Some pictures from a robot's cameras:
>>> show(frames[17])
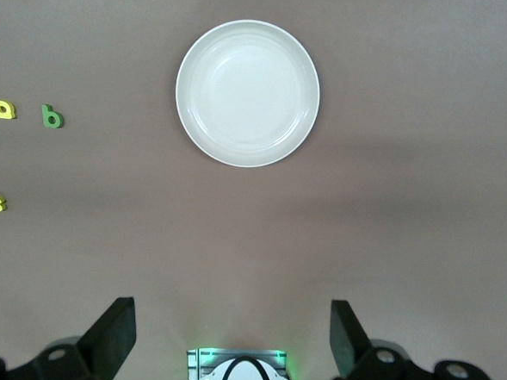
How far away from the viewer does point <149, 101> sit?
0.480 m

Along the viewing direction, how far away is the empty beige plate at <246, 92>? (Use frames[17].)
0.471 m

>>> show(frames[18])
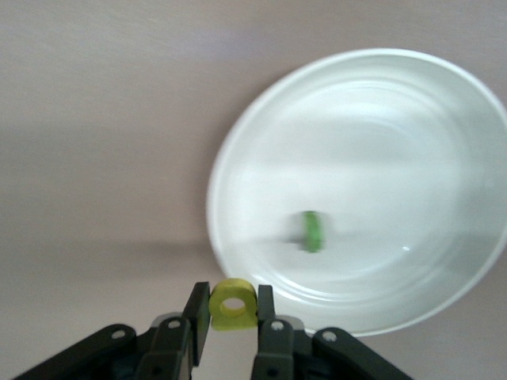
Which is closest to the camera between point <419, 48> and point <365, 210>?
Point <419, 48>

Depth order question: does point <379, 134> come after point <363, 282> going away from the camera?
Nope

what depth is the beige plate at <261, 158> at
0.198 m

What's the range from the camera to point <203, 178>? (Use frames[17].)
0.522 m

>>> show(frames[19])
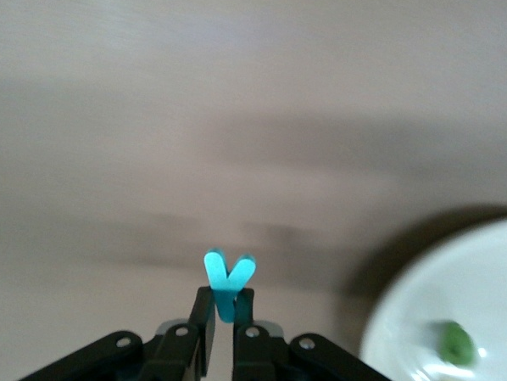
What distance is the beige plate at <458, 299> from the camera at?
0.221 m

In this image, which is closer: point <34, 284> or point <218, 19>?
Point <218, 19>

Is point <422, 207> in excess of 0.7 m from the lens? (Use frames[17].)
Nope

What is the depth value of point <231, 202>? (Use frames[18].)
0.204 m

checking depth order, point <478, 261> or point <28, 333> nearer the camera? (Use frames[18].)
Point <478, 261>

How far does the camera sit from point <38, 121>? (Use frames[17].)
0.489 m

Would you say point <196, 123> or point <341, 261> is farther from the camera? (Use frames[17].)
Point <341, 261>

